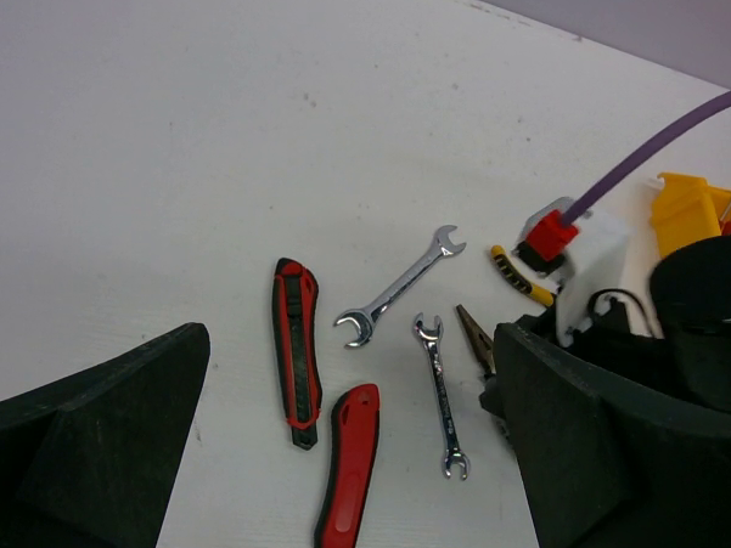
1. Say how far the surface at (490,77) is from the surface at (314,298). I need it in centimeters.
37.2 centimeters
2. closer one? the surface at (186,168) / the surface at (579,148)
the surface at (186,168)
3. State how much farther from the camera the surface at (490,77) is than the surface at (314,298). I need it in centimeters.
17.3 centimeters
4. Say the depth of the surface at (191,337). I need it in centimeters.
13.7 centimeters
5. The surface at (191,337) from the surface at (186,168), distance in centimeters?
33.8 centimeters
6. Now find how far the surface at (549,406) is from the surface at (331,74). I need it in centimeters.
48.6 centimeters
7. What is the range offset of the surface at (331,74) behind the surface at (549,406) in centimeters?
41.3 centimeters
